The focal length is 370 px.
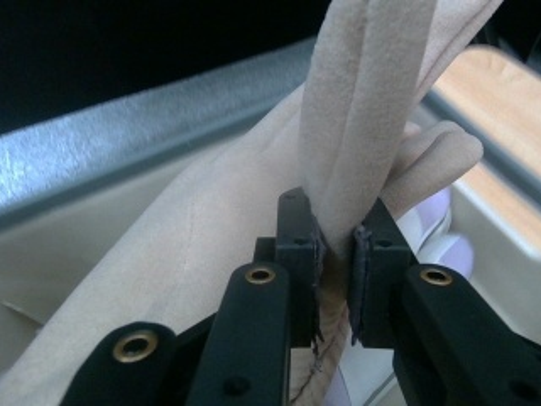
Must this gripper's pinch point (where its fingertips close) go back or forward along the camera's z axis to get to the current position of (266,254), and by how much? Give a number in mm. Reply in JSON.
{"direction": "back", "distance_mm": 28}

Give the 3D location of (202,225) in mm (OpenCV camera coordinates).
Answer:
(-20, 7, 112)

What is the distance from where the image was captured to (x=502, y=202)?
0.19 metres

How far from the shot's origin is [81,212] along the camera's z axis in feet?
0.62

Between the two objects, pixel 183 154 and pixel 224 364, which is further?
pixel 183 154

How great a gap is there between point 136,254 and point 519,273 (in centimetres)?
18.6

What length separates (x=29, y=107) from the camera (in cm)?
73.9

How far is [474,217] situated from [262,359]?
7.32 inches

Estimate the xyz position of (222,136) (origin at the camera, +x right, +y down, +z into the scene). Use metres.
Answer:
(-0.026, -0.036, 0.202)

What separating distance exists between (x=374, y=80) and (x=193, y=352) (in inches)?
2.32

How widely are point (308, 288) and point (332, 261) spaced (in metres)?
0.01

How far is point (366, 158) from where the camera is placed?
7.8 cm

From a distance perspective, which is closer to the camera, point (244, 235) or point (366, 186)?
point (366, 186)

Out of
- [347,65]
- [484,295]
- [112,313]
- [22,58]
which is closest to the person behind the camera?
[347,65]

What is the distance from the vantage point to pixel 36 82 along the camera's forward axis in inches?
28.21

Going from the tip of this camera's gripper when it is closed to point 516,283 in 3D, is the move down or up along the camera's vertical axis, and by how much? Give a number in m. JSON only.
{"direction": "down", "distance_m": 0.034}

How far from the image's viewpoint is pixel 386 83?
2.70 inches

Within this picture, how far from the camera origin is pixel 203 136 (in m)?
0.20

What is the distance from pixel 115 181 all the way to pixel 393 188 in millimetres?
140

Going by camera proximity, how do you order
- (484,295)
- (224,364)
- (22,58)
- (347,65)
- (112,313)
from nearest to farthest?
1. (224,364)
2. (347,65)
3. (112,313)
4. (484,295)
5. (22,58)

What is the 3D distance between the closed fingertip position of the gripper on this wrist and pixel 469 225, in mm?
134

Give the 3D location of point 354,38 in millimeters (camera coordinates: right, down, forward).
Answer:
(16, -31, 69)

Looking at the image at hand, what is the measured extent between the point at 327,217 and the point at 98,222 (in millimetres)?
152

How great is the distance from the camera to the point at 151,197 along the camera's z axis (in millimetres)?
201

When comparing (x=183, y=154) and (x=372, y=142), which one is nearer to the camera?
(x=372, y=142)

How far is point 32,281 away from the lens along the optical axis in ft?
0.66

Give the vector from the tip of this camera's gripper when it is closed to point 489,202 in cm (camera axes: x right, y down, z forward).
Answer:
(10.3, -0.9, 7.9)
